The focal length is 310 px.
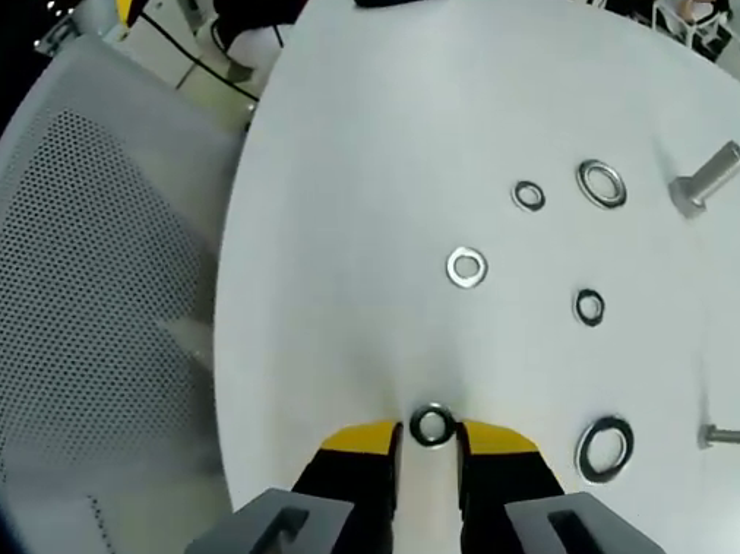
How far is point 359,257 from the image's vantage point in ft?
0.47

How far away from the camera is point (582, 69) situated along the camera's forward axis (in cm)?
17.6

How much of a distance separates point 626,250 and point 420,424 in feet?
0.46

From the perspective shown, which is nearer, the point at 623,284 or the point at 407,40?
the point at 623,284

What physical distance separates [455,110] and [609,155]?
0.343 feet

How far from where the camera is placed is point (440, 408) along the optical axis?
11.7 cm

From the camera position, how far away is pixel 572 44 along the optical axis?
0.626ft

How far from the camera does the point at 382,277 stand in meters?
0.14

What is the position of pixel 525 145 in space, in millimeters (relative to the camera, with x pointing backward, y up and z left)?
(-153, 78, -88)

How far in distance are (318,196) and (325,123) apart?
0.187 feet

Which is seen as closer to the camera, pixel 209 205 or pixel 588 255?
pixel 588 255

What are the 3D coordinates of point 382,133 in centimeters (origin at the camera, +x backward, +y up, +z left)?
(-16.8, 8.3, -0.5)

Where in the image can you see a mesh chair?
(97, 298)

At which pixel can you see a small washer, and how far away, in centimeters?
[433,424], 11.6 centimeters

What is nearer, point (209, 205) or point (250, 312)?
point (250, 312)

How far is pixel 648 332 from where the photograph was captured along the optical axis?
0.357ft

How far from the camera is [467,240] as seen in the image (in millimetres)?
139

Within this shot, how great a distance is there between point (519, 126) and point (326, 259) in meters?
0.14

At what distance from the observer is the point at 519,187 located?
144mm
